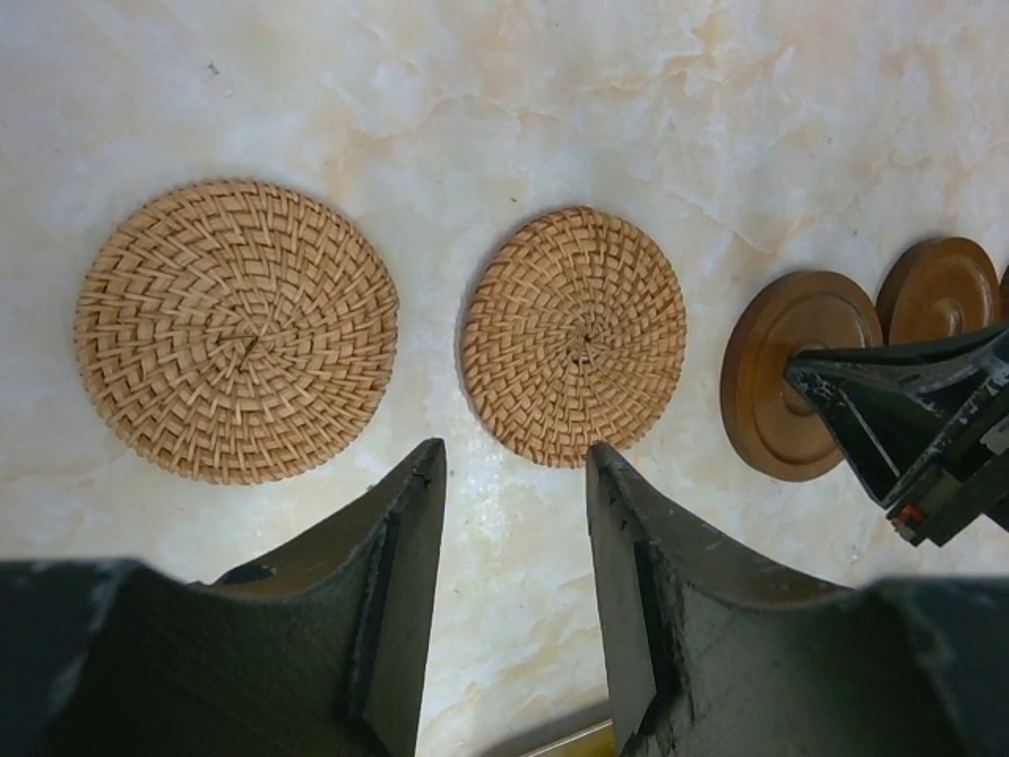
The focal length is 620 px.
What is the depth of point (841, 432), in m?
0.28
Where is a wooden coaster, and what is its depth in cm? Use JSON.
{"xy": [940, 290], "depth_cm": 35.4}
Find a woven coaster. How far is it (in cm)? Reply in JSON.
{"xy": [237, 324], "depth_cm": 19.8}
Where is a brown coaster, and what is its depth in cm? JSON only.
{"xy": [807, 311], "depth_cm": 31.0}
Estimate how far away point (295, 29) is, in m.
0.20
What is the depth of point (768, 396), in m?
0.30
